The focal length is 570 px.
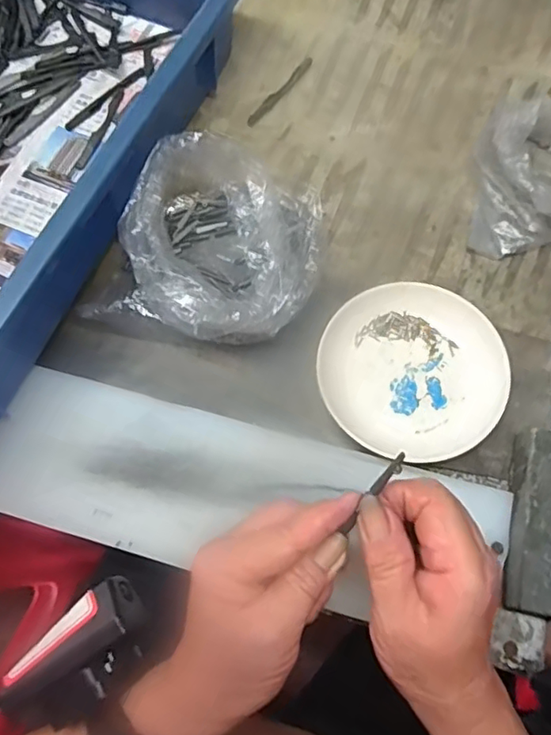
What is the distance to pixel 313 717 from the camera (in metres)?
0.396

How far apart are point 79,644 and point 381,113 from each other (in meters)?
0.422

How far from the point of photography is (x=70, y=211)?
0.330 metres

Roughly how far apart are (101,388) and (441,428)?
21.9cm

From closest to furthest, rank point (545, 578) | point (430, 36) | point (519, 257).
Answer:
point (545, 578)
point (519, 257)
point (430, 36)

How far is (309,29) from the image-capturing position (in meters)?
0.487

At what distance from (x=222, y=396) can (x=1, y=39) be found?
0.354 meters

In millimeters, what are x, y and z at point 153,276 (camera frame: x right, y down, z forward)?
(-74, -56, 349)

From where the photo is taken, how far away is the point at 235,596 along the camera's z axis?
0.815ft

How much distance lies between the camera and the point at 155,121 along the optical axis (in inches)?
14.67

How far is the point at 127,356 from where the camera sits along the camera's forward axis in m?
0.391

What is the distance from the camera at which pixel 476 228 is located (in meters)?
0.418

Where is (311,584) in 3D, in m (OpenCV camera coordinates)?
(0.016, 0.099, 0.259)

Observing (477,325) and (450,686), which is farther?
(477,325)

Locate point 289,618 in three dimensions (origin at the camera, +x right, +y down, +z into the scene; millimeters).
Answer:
(6, 109, 248)

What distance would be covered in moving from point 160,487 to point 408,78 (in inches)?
14.97

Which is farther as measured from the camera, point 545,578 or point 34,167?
point 34,167

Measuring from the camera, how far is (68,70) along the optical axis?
1.508 ft

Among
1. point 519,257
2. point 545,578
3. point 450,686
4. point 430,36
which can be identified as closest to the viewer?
point 450,686

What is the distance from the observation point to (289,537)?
0.844ft

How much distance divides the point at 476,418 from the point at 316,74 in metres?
0.308

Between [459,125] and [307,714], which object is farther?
[459,125]

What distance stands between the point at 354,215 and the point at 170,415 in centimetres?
20.1
